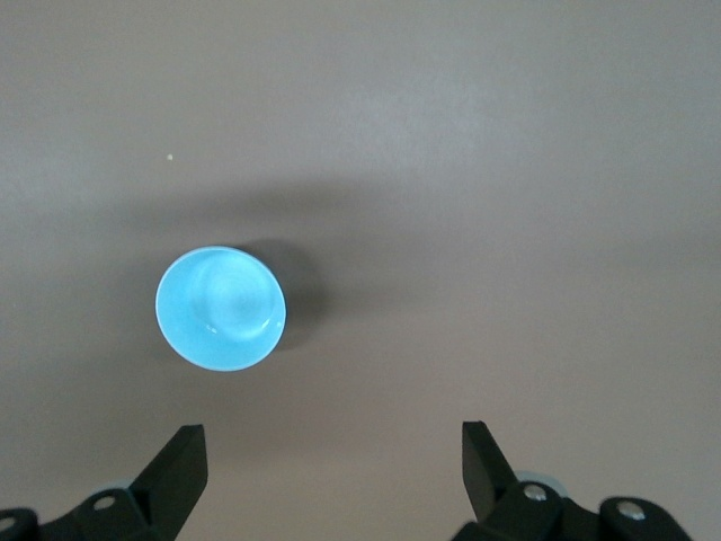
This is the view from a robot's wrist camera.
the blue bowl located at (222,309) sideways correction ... 0.131 meters left
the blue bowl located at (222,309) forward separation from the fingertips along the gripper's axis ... 0.285 meters
